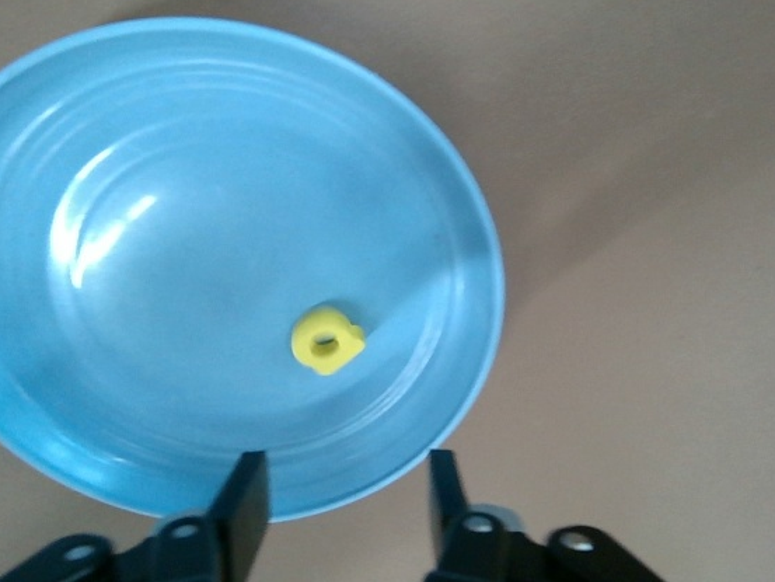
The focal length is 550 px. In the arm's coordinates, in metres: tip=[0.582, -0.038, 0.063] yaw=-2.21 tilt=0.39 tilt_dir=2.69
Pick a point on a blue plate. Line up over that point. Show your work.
Blue plate: pixel (140, 226)
Where the gripper would land: (345, 366)
Error right in the image ≈ -0.068 m
Error up in the image ≈ 0.060 m
Image right, in the arm's axes = (cos(yaw), sin(yaw)) = (cos(-2.21), sin(-2.21)) = (-0.597, -0.803)
Image up, in the arm's axes = (-sin(yaw), cos(yaw)) = (0.803, -0.597)
Move = error right × image right + error up × image up = -0.068 × (-0.597, -0.803) + 0.060 × (0.803, -0.597) = (0.089, 0.019) m
New position = tip + move = (0.582, -0.038) + (0.089, 0.019) = (0.671, -0.019) m
Distance to move = √(0.089² + 0.019²) = 0.091 m
Lined up before moving (within 0.02 m)? 0.091 ≥ 0.02, so no
